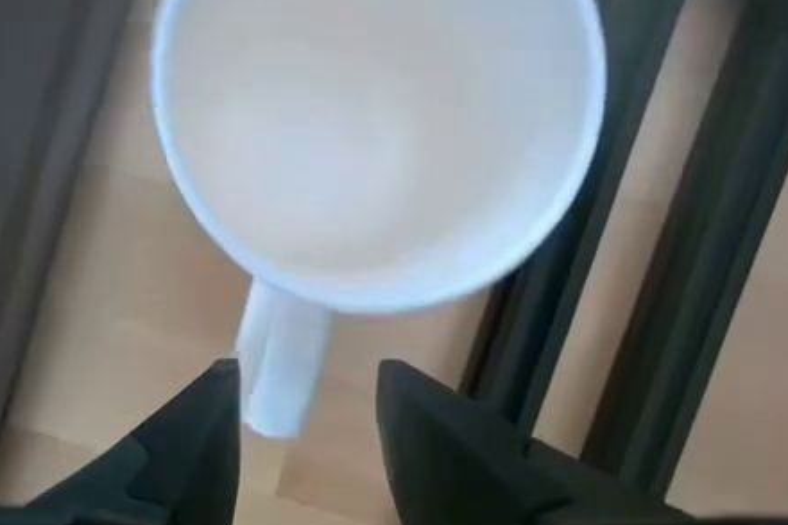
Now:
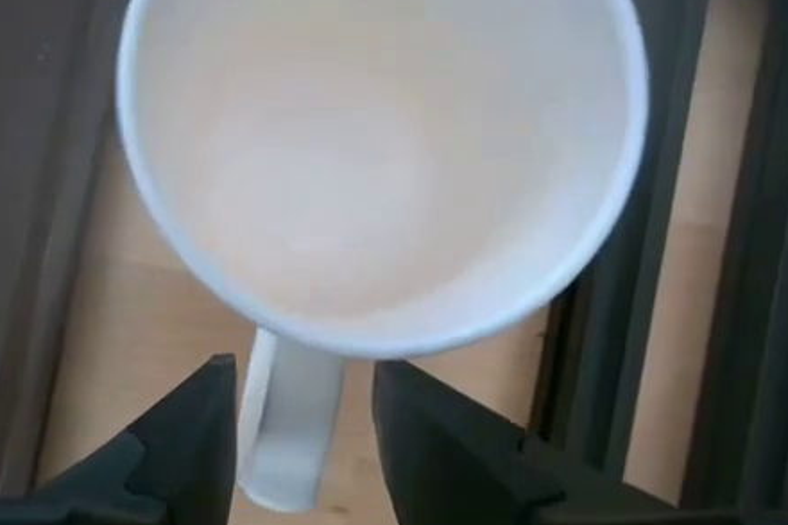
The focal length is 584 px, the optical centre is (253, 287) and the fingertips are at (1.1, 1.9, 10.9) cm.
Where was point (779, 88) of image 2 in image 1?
[735, 84]
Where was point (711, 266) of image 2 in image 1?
[648, 240]
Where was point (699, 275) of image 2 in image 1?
[635, 250]
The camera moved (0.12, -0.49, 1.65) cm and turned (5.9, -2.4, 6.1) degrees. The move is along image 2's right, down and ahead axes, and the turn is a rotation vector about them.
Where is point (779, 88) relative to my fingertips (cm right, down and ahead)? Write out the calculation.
Same point in image 1: (735, 84)
Lens distortion: small
Corrected for the turn = (735, 84) rotated by (-5.9, 2.4, -6.1) degrees = (738, 93)
Disparity in x = 738 − 779 = -41 px
Pixels from centre = 738 − 253 = 485 px
Depth = (focal length × move right − pixels from centre × move ahead) / disparity = (584 × 0.12 − 485 × 1.65) / (-41) = (70.08 − 800.25) / (-41) = -730.17 / (-41) = 17.8 cm
Right of the camera ≈ 16.3 cm
Down from the camera ≈ -6.1 cm
From the fingertips = (right, down, depth) − fingertips = (16.3, -6.1, 17.8) − (1.1, 1.9, 10.9) = (15.2, -8.0, 6.9) cm
Between the fingers? no
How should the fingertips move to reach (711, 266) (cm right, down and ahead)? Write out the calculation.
Same point in image 1: (648, 240)
Lens distortion: small
Corrected for the turn = (648, 240) rotated by (-5.9, 2.4, -6.1) degrees = (678, 256)
Disparity in x = 678 − 711 = -33 px
Pixels from centre = 678 − 253 = 425 px
Depth = (focal length × move right − pixels from centre × move ahead) / disparity = (584 × 0.12 − 425 × 1.65) / (-33) = (70.08 − 701.25) / (-33) = -631.17 / (-33) = 19.1 cm
Right of the camera ≈ 15.2 cm
Down from the camera ≈ -0.7 cm
From the fingertips = (right, down, depth) − fingertips = (15.2, -0.7, 19.1) − (1.1, 1.9, 10.9) = (14.1, -2.6, 8.2) cm
Between the fingers? no
